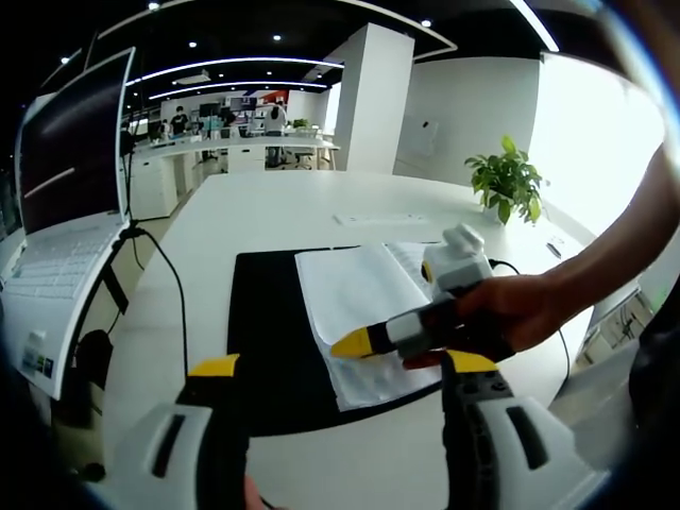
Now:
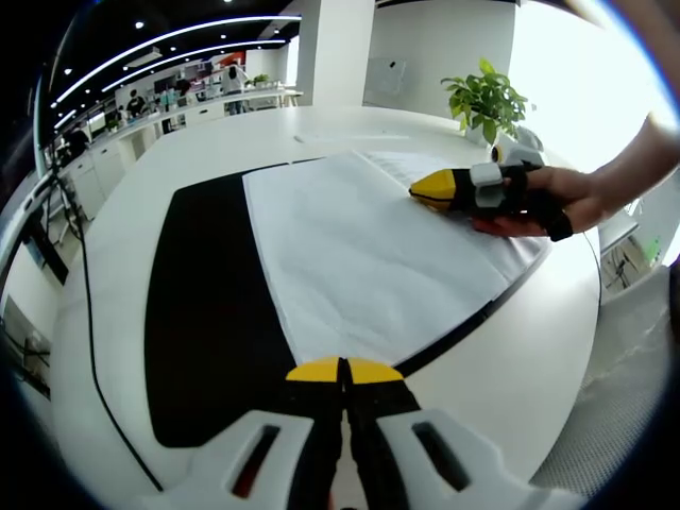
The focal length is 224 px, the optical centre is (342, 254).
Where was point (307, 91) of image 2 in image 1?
[344, 148]
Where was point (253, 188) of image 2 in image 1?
[304, 269]
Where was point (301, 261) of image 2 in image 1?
[338, 335]
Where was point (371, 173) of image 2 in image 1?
[392, 268]
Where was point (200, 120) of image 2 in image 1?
[242, 160]
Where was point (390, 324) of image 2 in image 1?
[387, 379]
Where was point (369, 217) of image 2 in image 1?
[385, 308]
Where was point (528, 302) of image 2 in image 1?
hidden
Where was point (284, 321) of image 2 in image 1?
[326, 371]
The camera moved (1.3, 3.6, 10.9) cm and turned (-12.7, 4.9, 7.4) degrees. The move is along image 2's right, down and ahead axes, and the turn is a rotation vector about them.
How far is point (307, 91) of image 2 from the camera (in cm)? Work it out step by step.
In image 1: (344, 148)
Lens distortion: too large to triangulate
Estimated depth ≈ 223.7 cm
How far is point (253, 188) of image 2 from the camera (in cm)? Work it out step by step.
In image 1: (304, 269)
Lens distortion: too large to triangulate
Estimated depth ≈ 25.6 cm
